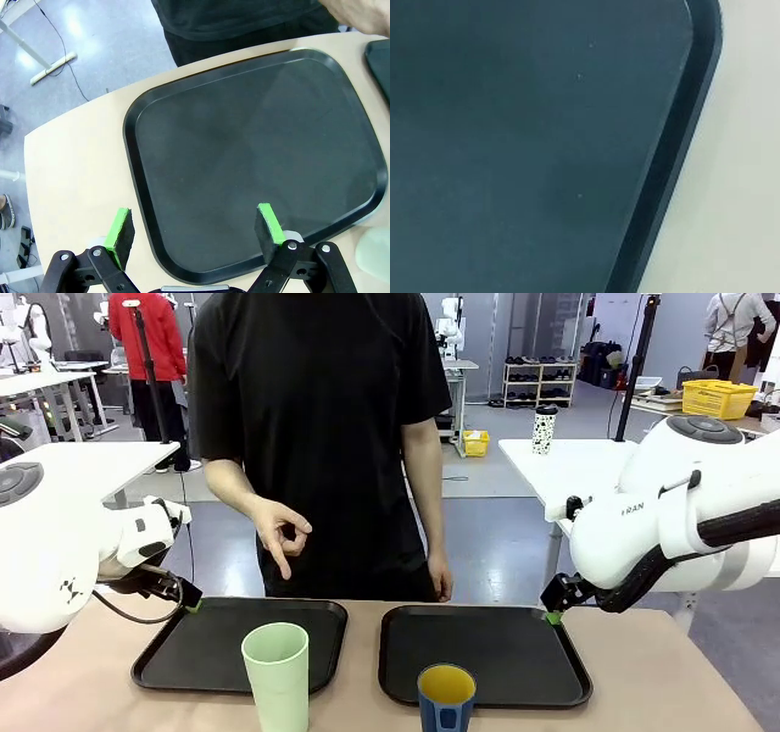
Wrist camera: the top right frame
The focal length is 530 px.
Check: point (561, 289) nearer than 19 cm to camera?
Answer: no
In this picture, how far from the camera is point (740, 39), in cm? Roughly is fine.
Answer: Depth: 30 cm.
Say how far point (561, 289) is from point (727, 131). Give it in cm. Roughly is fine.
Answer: Straight line: 13 cm.
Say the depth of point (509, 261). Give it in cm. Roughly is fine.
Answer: Looks like 28 cm.
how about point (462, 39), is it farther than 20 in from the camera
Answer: no
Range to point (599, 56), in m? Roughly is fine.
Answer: Somewhere near 0.29 m.
